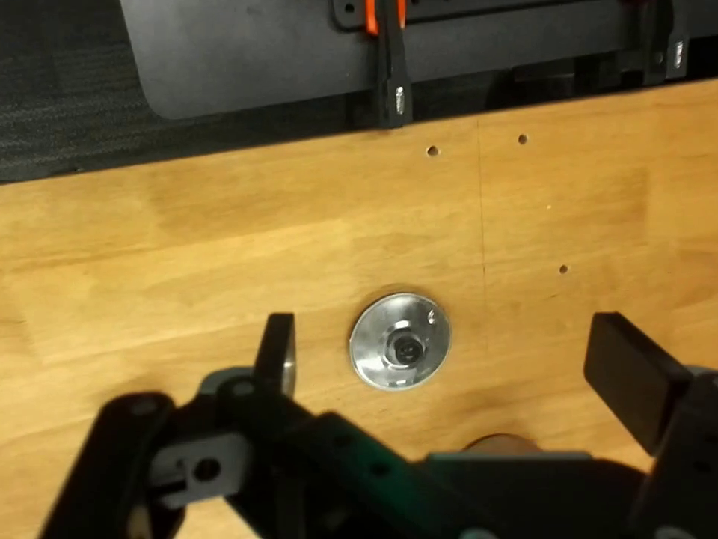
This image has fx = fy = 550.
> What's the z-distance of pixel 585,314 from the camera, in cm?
53.5 cm
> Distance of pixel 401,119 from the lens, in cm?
42.5 cm
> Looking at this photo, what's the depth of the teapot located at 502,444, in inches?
21.5 in
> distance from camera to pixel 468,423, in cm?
54.3 cm
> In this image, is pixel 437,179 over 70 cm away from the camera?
No
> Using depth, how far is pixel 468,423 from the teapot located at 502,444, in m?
0.041 m
